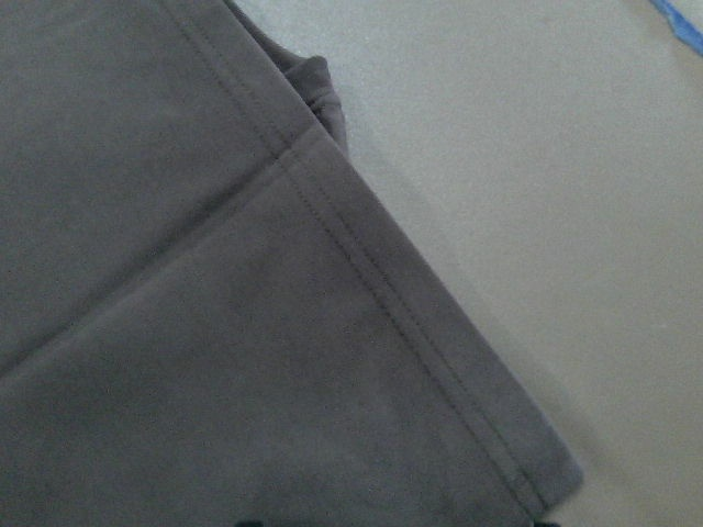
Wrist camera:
Q: What's farther from the viewpoint: the point at (30, 56) or the point at (625, 290)?
A: point at (30, 56)
Q: Which object lies further away from the lens, the point at (364, 309) or the point at (63, 74)?
A: point at (63, 74)
Q: What's the 3D distance the point at (364, 309) to the point at (598, 153)? [cm]
A: 10.6
Q: In three-dimensional space, how far apart are the point at (625, 290) and the point at (234, 421)? [cm]
A: 13.7
Q: Which lies at a shorter distance from the camera: the point at (598, 153) or the point at (234, 421)?
A: point at (234, 421)
Q: Is the gap between the camera and the point at (385, 290) smaller than 7.9cm? (Y/N)
A: N.
